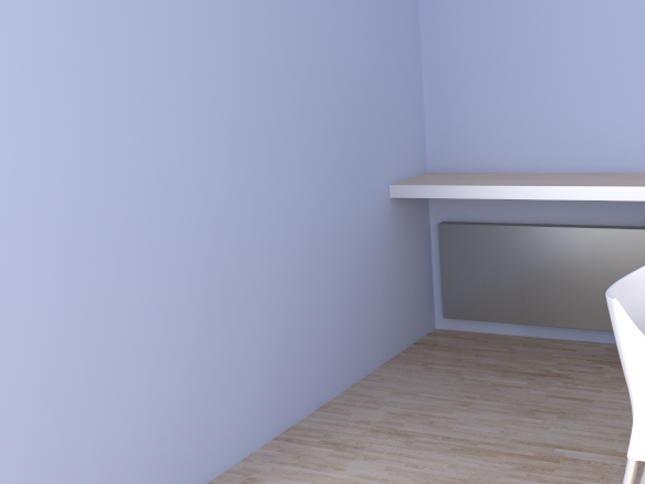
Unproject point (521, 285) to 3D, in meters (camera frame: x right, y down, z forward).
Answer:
(0.99, 0.21, 4.92)

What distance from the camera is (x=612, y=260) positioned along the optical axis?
4668 mm

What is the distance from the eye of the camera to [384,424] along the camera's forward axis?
13.0 ft

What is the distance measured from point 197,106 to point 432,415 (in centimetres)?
160

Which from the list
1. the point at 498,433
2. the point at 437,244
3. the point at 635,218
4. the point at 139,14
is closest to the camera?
the point at 139,14

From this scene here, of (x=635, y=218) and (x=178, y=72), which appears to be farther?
(x=635, y=218)

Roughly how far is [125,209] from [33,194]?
15.3 inches

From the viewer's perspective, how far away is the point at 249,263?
3.72 m

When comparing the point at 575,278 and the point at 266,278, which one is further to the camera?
the point at 575,278

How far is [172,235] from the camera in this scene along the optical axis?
331cm

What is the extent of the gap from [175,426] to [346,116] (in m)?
1.65

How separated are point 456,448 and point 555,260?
1.44m

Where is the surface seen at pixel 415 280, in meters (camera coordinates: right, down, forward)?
(0.48, 0.20, 5.04)

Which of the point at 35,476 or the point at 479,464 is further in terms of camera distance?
the point at 479,464

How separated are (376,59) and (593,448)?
6.60ft

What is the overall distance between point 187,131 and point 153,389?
0.87 metres

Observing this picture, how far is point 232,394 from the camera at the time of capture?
3.65m

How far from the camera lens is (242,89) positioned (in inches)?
143

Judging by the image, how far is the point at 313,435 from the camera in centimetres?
391

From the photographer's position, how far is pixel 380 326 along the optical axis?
15.4ft

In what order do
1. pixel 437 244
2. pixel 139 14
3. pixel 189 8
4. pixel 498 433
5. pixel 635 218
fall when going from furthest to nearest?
1. pixel 437 244
2. pixel 635 218
3. pixel 498 433
4. pixel 189 8
5. pixel 139 14

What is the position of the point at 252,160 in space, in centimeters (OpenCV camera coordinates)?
(-26, -31, 371)

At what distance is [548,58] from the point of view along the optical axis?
471cm
